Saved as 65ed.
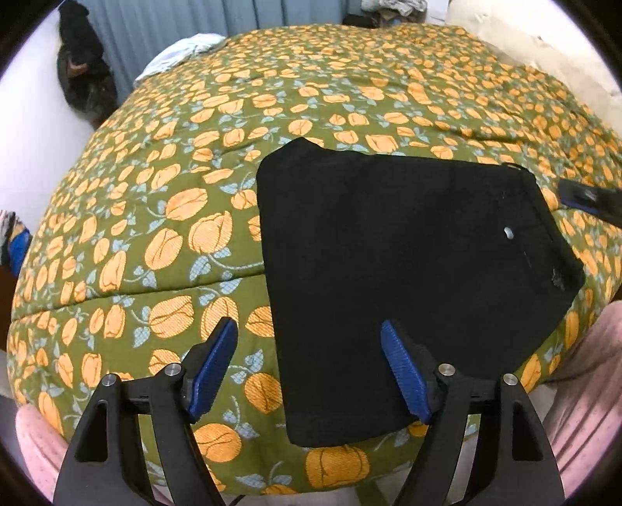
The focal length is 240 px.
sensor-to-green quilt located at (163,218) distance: 0.230m
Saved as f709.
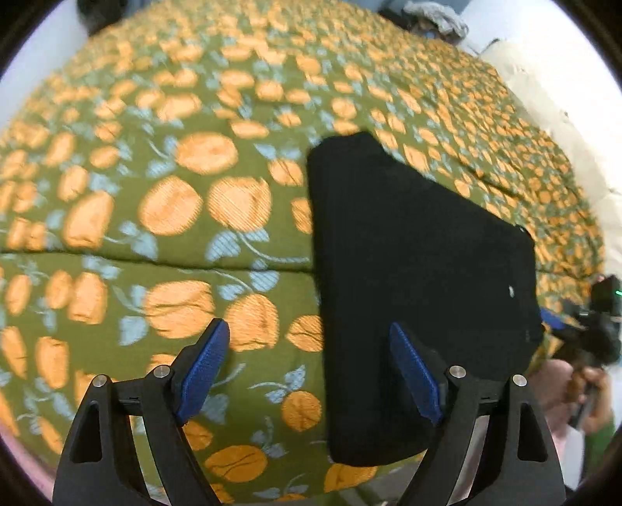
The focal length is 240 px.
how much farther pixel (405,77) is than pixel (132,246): 0.297m
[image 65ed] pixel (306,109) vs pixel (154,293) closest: Pixel (154,293)
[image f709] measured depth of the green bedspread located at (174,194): 0.154m
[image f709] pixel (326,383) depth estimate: 0.139m
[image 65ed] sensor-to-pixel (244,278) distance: 0.195m
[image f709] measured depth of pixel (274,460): 0.113m
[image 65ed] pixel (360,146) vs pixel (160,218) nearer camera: Pixel (160,218)
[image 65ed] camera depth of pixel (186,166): 0.284m
